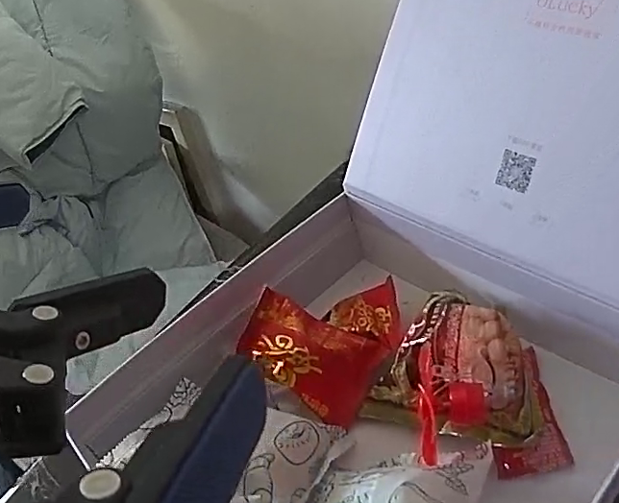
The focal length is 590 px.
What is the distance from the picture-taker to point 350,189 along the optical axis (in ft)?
1.208

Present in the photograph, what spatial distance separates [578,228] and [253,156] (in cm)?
63.4

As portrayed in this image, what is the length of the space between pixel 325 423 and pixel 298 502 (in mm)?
54

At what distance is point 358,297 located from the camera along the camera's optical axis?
345 millimetres

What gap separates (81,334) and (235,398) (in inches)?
2.57

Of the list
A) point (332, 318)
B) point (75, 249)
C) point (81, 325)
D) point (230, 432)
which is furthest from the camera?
point (75, 249)

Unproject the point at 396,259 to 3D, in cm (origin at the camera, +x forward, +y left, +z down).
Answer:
(36.9, -5.5, 0.5)

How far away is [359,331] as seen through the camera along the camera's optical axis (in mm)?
318

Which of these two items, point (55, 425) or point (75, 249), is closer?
point (55, 425)

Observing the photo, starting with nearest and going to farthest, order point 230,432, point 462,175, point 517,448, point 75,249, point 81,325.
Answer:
point 230,432, point 81,325, point 517,448, point 462,175, point 75,249

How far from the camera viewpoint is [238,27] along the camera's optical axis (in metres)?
0.694

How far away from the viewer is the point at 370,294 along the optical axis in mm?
347

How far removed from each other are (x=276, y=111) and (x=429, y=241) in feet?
1.507

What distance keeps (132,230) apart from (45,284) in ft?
0.592

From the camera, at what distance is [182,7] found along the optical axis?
748 millimetres

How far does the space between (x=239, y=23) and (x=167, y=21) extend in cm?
16.7

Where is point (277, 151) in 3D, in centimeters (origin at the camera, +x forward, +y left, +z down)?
(79.5, 4.6, -13.4)

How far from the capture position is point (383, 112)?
0.347 metres

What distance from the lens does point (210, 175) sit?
0.969 m

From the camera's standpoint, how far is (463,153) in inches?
12.07

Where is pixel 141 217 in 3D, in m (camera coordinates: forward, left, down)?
(0.866, 0.255, -0.047)

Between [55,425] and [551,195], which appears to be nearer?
[55,425]
